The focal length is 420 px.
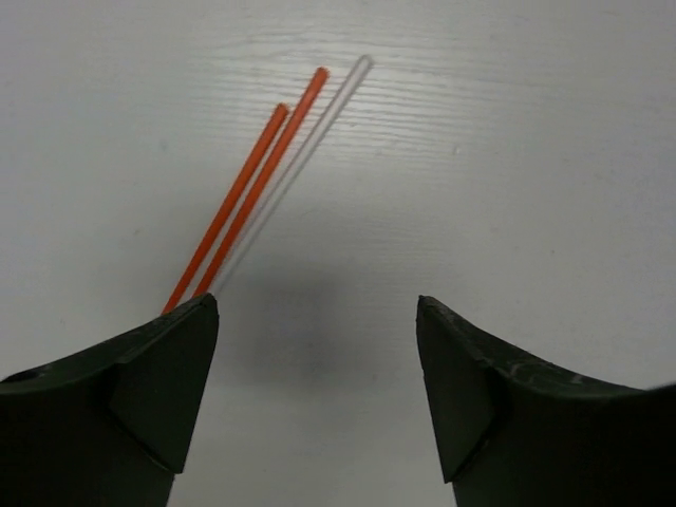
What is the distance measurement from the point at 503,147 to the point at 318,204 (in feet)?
0.369

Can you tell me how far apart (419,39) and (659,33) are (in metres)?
0.135

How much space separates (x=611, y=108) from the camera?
0.779ft

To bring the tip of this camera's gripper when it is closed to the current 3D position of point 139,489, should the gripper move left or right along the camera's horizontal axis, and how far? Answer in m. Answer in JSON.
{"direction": "left", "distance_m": 0.037}

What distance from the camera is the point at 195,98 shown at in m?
0.227

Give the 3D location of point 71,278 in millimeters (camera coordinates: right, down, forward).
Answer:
(-155, 12, 246)

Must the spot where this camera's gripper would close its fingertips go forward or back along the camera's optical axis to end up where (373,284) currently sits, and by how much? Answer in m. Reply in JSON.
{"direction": "forward", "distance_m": 0.105}

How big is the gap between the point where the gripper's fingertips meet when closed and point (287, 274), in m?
0.104

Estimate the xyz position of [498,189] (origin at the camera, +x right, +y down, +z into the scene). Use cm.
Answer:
(10.0, -4.0, 24.5)

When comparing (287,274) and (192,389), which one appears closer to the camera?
(192,389)

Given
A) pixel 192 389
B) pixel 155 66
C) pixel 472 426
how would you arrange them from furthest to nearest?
pixel 155 66
pixel 192 389
pixel 472 426

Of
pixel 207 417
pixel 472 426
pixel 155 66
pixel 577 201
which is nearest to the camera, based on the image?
pixel 472 426

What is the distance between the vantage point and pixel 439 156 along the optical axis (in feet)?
0.786

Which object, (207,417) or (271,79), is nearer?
(271,79)

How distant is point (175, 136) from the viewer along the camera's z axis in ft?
0.757

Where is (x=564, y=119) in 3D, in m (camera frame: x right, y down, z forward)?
(0.136, -0.080, 0.238)

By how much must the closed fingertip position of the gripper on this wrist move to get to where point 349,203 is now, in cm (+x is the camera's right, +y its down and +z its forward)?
(1.6, -4.8, 9.4)

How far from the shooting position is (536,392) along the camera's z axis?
6.3 cm

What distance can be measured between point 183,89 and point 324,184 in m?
0.093

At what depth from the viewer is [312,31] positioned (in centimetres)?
22.2

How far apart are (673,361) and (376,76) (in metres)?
0.270

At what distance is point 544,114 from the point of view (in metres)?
0.237

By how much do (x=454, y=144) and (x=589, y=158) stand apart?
0.271 ft

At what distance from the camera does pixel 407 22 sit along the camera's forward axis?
223mm

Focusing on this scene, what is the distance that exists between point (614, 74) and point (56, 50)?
30.8cm

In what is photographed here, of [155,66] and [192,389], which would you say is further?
[155,66]

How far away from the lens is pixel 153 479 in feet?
0.321
